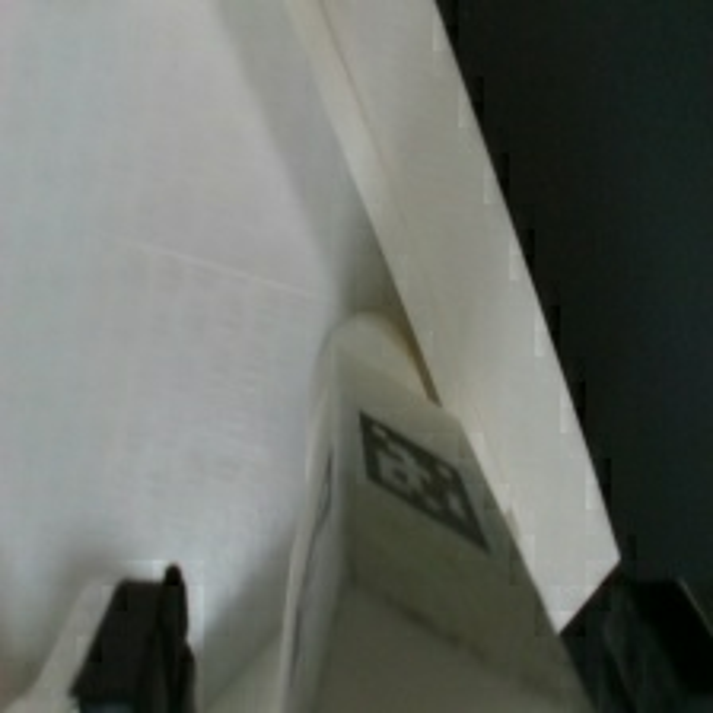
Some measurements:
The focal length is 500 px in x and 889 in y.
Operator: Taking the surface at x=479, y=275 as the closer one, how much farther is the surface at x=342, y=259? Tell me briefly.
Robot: Looks like 2.4 cm.
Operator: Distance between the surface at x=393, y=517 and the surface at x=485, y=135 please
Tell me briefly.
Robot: Roughly 9.5 cm in a straight line.
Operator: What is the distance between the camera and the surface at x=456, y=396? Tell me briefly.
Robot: Looks like 12.2 cm.
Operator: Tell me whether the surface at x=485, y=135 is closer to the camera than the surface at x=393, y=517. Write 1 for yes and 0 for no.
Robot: 0
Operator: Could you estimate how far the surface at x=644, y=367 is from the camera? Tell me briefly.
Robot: Close to 15.2 cm.
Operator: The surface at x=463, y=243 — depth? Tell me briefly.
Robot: About 11.6 cm from the camera.
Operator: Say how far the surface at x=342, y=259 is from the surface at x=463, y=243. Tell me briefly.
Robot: About 3.8 cm, straight-line.
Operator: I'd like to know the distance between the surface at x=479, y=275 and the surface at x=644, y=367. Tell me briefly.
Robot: Approximately 6.9 cm.
